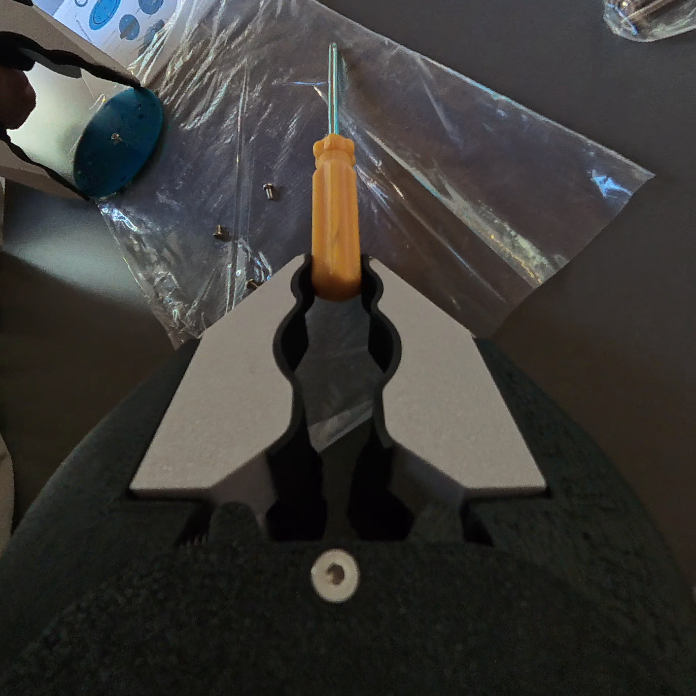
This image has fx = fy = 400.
Query: What distance separates the surface at (440, 318) from the camera? [centimetres] Answer in a sentence.
Result: It's 10.2 cm away.
Query: Does the camera see the surface at (661, 507) from a shorter distance than the surface at (175, 658)? Return a boolean.
Result: False
Query: At what distance from the camera does the surface at (446, 225) appear? [centimetres] Tell me briefly.
Result: 14.3 cm.
Query: Is the surface at (548, 434) nearer the camera than the surface at (635, 139) is? Return a boolean.
Result: True
Query: What's the distance from my viewpoint to the surface at (56, 321)? [centimetres] Answer in a sentence.
Result: That's 24.4 cm.
Query: In the actual world, the surface at (661, 507) is how far from the surface at (56, 321)? [centimetres] Tell me briefly.
Result: About 30.0 cm.
